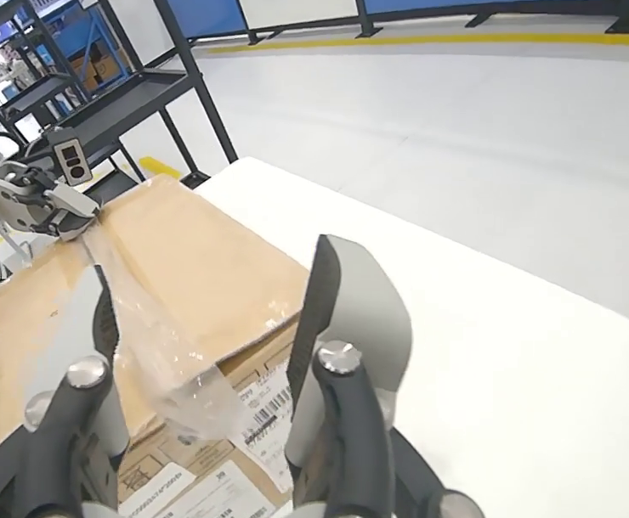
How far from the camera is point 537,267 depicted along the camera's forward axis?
3.896 ft

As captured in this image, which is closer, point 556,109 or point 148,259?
point 148,259

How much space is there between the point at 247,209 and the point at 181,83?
0.344 metres

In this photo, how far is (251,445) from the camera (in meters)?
0.265

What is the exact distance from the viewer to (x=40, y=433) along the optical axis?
0.065 meters

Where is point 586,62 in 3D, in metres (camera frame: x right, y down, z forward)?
(1.103, -0.783, 1.833)

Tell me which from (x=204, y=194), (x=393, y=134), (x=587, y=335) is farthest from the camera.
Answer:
(x=393, y=134)

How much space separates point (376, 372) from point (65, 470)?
2.45 inches

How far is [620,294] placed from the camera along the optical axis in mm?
1080

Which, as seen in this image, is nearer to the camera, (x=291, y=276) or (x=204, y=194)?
(x=291, y=276)

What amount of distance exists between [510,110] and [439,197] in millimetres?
560

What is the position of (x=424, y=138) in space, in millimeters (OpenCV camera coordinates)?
(437, -458, 1766)

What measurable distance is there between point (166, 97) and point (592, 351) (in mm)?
757

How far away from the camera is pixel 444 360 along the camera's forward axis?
0.373 m

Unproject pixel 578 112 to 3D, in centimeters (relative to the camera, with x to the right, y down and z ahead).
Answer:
(92.8, -50.3, 161.1)

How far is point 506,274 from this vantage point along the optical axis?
1.365 ft

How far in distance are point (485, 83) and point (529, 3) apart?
603 mm

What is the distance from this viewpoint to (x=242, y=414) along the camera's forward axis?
9.56 inches

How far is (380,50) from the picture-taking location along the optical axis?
2.582 meters

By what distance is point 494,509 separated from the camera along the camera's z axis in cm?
29.2

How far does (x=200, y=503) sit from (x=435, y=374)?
0.212 metres

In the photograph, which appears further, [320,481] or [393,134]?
[393,134]

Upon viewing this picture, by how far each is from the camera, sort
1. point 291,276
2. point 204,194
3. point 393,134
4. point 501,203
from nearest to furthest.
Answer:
point 291,276
point 204,194
point 501,203
point 393,134
